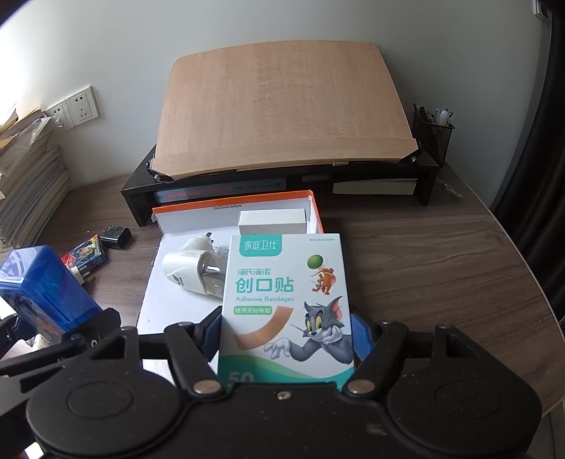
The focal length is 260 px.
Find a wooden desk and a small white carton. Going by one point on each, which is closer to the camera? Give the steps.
Wooden desk: at (424, 254), depth ≈ 32.0 cm
Small white carton: at (272, 221), depth ≈ 29.1 cm
Comparison: 29.1 < 32.0
Closer: small white carton
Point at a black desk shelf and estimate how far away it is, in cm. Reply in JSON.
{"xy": [424, 170], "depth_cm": 34.2}
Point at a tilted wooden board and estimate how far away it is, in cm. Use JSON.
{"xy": [283, 106], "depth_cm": 35.2}
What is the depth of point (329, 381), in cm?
10.4
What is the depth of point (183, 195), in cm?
42.8
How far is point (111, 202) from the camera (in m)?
0.467
